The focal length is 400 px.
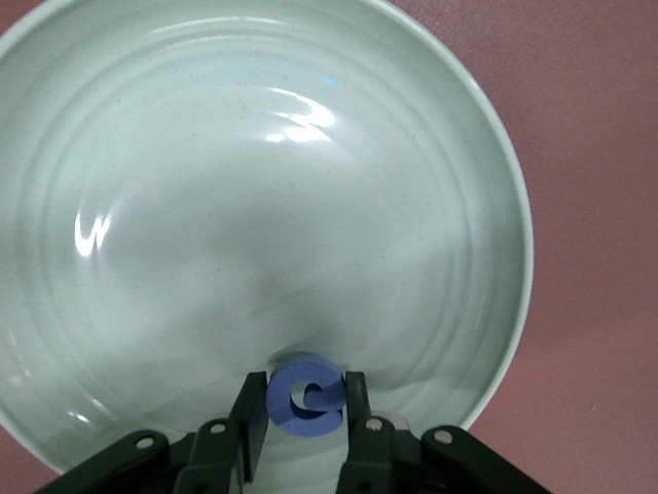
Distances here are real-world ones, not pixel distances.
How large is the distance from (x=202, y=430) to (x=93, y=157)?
100mm

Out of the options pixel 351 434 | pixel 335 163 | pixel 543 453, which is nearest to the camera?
pixel 351 434

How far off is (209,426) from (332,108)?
0.110m

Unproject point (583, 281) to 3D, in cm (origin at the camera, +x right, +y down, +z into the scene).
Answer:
(10.6, 1.4, 16.6)

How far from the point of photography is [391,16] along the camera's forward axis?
4.46 inches

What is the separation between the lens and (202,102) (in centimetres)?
13.7

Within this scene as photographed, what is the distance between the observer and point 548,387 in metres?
0.178

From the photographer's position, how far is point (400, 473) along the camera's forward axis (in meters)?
0.105

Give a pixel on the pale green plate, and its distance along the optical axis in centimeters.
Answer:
(258, 184), 14.5 centimeters

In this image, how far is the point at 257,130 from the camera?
0.140m

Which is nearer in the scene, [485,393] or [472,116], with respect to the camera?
[472,116]

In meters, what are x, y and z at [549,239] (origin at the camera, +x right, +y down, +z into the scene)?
(0.089, -0.004, 0.161)

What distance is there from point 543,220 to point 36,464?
241 mm

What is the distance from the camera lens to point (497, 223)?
0.138 meters

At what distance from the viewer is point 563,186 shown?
155mm

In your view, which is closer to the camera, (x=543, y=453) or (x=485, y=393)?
(x=485, y=393)

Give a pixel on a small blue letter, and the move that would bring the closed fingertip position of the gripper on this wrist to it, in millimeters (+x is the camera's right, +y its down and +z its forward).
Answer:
(306,397), offset (1, -3, -12)

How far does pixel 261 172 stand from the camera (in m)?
0.144

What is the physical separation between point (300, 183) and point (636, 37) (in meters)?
0.132
